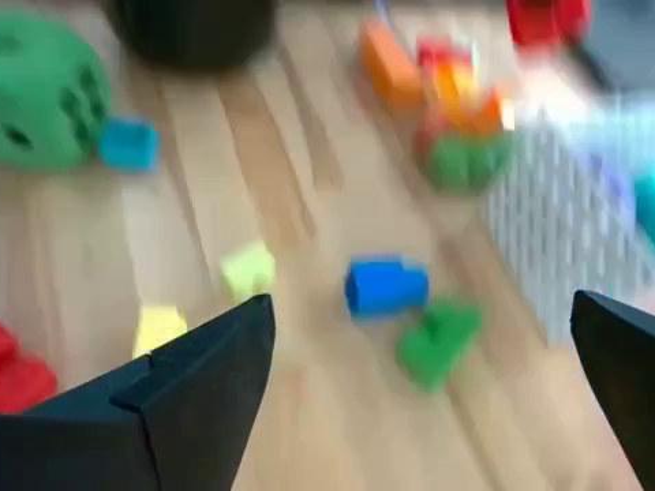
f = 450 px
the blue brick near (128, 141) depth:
33.3 cm
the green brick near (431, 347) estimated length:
6.5 cm
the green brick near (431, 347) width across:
3.4 cm
